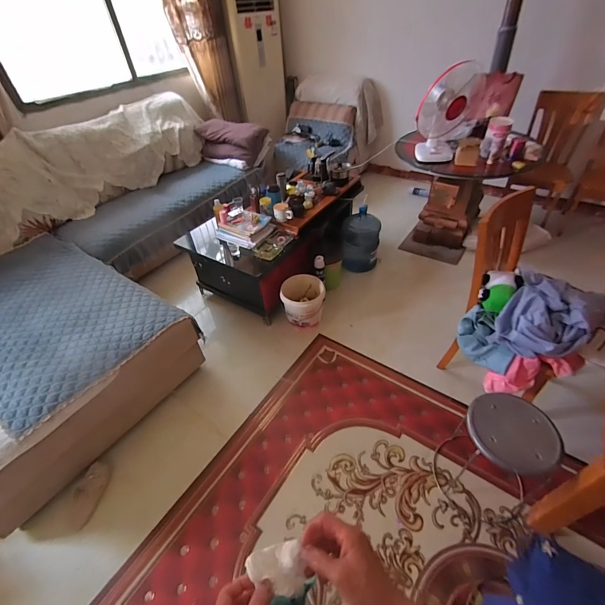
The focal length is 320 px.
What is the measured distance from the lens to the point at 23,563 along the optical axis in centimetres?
118.2

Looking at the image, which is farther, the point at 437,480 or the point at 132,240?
the point at 132,240

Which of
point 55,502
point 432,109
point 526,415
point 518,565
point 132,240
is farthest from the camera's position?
point 132,240

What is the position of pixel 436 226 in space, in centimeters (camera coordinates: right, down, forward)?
(102.5, -58.3, 242.2)

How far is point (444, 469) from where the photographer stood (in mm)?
1347

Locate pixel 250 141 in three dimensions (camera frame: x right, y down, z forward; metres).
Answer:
(-0.437, -1.341, 2.637)

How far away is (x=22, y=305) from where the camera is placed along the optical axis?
5.554 feet

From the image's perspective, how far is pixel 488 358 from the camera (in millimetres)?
1274

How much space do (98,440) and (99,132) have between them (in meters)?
2.129

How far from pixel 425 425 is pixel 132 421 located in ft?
4.547

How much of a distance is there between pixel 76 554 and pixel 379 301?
1.945 m

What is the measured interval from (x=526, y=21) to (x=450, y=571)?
280.4cm

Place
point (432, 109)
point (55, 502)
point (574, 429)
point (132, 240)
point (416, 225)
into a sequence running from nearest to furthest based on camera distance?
point (55, 502) → point (574, 429) → point (432, 109) → point (132, 240) → point (416, 225)

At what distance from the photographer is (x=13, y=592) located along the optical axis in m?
1.141

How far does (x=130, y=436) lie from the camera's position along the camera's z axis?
1.515 meters

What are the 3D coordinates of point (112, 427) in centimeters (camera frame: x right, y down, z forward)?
(-85.5, 56.3, 141.9)

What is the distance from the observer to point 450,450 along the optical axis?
1.381 meters

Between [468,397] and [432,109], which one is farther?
[432,109]

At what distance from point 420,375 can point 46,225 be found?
266.6 centimetres

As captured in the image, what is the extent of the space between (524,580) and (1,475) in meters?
1.623

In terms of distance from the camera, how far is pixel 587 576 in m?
0.719

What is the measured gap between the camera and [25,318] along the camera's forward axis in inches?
63.68

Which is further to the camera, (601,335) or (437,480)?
(437,480)
